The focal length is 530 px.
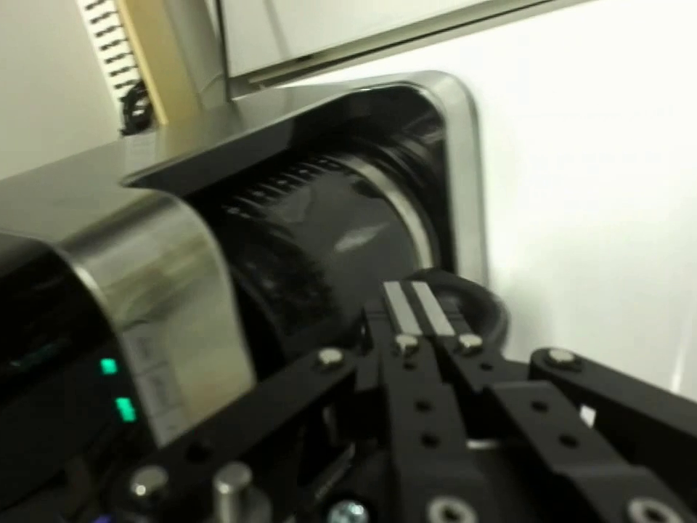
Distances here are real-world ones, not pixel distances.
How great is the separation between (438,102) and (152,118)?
40.1 centimetres

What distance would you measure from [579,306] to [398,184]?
14.6 cm

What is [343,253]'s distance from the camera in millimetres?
288

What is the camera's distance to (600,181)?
321 mm

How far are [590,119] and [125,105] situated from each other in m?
0.48

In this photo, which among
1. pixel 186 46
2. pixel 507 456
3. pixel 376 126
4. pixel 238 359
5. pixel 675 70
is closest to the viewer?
pixel 507 456

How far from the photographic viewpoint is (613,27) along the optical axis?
28.8 centimetres

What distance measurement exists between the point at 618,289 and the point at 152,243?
289mm

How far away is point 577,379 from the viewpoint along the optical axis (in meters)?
0.12

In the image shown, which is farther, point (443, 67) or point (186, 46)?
point (186, 46)

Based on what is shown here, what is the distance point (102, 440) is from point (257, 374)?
0.09 meters

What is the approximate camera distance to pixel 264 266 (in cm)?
25.6

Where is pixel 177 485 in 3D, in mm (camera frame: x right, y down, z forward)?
(-27, 35, 82)

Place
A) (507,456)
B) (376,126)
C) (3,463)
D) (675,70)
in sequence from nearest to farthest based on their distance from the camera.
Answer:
1. (507,456)
2. (3,463)
3. (675,70)
4. (376,126)

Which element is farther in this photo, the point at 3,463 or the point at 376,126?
the point at 376,126

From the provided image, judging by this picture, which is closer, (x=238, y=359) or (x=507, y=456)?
(x=507, y=456)

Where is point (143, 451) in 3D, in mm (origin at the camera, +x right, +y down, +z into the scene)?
(-64, 60, 163)

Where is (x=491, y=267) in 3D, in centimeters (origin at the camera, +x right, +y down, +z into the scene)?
(10.0, 0.4, 38.3)

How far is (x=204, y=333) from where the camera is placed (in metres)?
0.17

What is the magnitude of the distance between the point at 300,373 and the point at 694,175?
10.71 inches

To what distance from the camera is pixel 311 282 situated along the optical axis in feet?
0.89

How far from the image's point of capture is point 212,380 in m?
0.18

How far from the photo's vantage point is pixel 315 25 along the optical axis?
522mm
